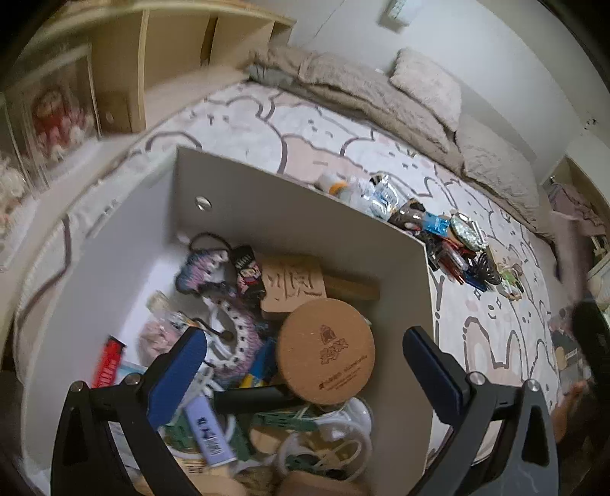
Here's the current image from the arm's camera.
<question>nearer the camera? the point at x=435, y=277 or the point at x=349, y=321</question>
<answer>The point at x=349, y=321</answer>
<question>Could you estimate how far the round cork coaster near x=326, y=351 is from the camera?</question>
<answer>Approx. 0.190 meters</answer>
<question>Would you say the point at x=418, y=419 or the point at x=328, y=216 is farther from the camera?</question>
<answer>The point at x=328, y=216</answer>
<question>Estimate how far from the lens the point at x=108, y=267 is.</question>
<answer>Approx. 0.134 meters</answer>
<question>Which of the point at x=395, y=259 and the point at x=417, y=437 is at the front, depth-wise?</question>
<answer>The point at x=417, y=437</answer>
